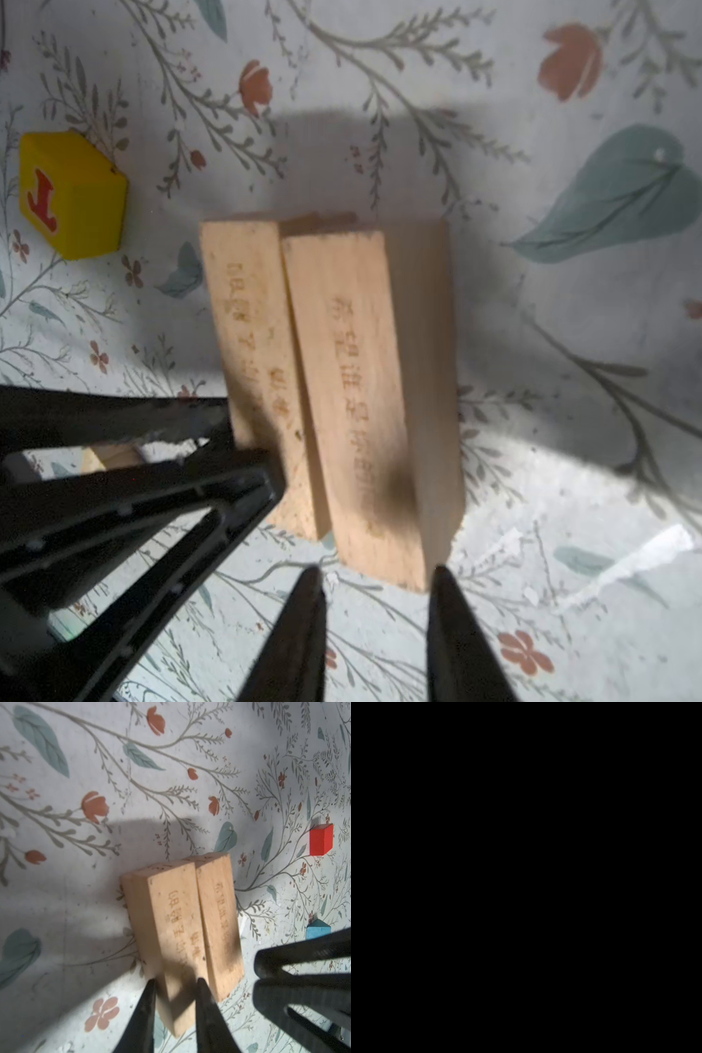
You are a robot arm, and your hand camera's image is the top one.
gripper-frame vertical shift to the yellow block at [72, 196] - Up: 5 cm.
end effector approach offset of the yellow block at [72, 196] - 9 cm.
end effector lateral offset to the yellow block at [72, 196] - Left: 9 cm.
